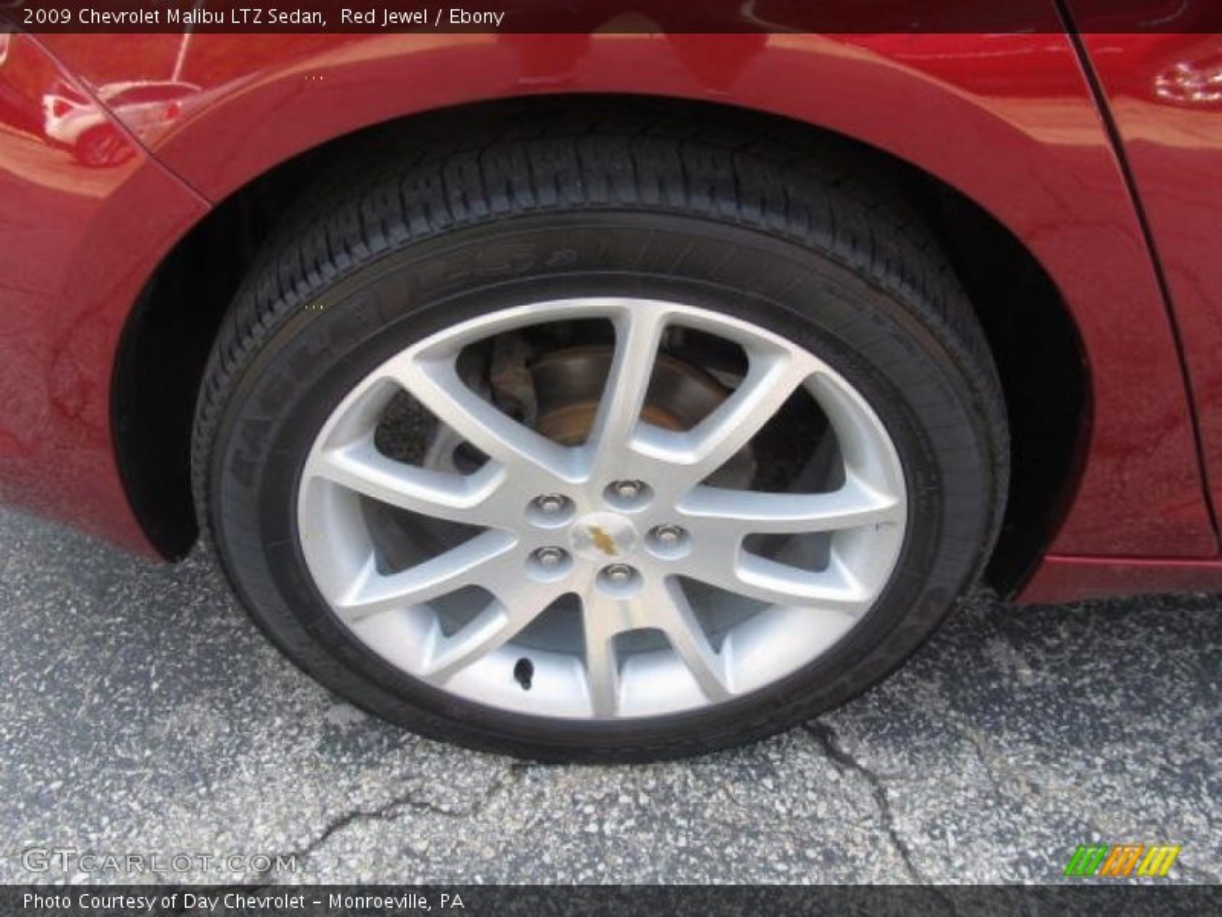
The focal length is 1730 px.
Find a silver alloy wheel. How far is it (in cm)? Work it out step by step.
Location: (601, 528)
Opposite edges: (303, 528), (903, 523)
Size in the image = sqrt((903 - 303)^2 + (528 - 523)^2) = 600 px
True size: about 49.9 cm
Distance = focal length * true size / size in the image = 1730 * 49.9 / 600 = 143.9 cm
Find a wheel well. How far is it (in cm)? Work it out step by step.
Location: (258, 204)
Opposite edges: (129, 318), (1076, 333)
Size in the image = sqrt((1076 - 129)^2 + (333 - 318)^2) = 947 px
True size: about 78.5 cm
Distance = focal length * true size / size in the image = 1730 * 78.5 / 947 = 143.4 cm
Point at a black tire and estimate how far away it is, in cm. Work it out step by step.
Location: (602, 243)
Opposite edges: (205, 384), (987, 366)
Size in the image = sqrt((987 - 205)^2 + (384 - 366)^2) = 782 px
True size: about 59.1 cm
Distance = focal length * true size / size in the image = 1730 * 59.1 / 782 = 130.7 cm
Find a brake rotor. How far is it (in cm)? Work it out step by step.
Location: (660, 407)
Opposite edges: (532, 376), (749, 447)
Size in the image = sqrt((749 - 532)^2 + (447 - 376)^2) = 228 px
True size: about 19.7 cm
Distance = focal length * true size / size in the image = 1730 * 19.7 / 228 = 149.5 cm
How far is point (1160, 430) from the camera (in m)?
1.372
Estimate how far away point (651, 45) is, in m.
1.196
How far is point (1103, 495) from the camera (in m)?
1.423
